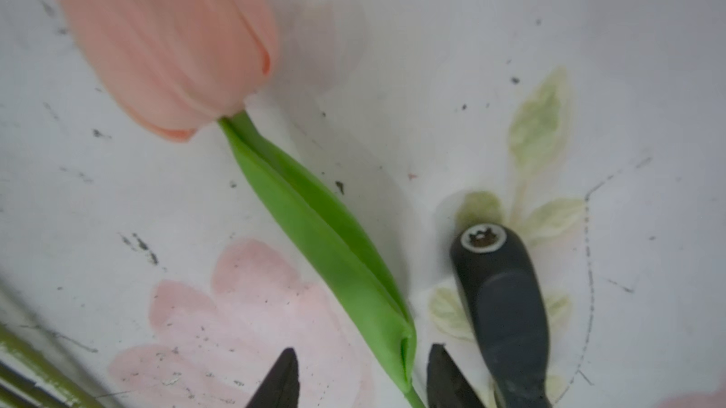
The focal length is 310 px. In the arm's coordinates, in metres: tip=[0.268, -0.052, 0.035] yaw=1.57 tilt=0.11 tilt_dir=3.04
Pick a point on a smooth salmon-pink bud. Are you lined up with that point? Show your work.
Smooth salmon-pink bud: pixel (164, 5)
Where the gripper would land: (360, 339)
Offset right in the picture ≈ -0.034 m
Offset up in the picture ≈ 0.090 m
Picture right, in the arm's axes = (cos(yaw), sin(yaw)) = (cos(1.57), sin(1.57)) = (0.001, 1.000)
Picture up, in the arm's axes = (-sin(yaw), cos(yaw)) = (-1.000, 0.001)
Move = offset right * picture right + offset up * picture up = -0.034 * (0.001, 1.000) + 0.090 * (-1.000, 0.001) = (-0.090, -0.034) m
Target = tip + move = (0.268, -0.052) + (-0.090, -0.034) = (0.178, -0.086) m
Distance to move = sqrt((-0.090)^2 + (-0.034)^2) = 0.096 m
Lined up (within 0.02 m)? 0.096 >= 0.02, so no
